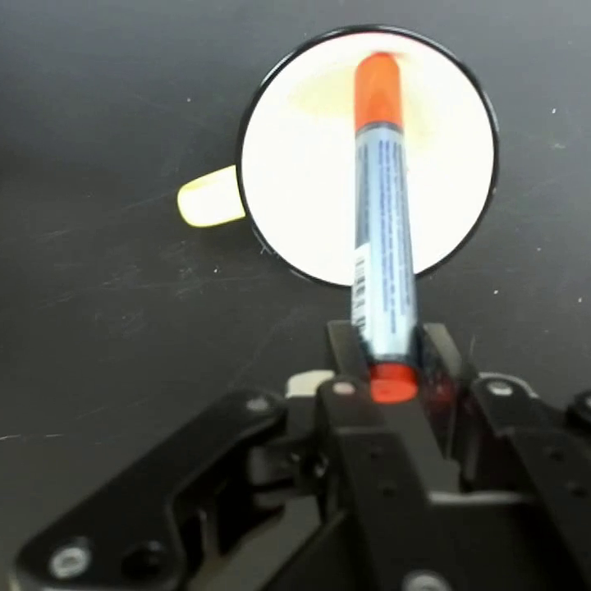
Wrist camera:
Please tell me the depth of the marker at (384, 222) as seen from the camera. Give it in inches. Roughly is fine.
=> 7in
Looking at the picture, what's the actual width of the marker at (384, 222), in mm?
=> 17mm
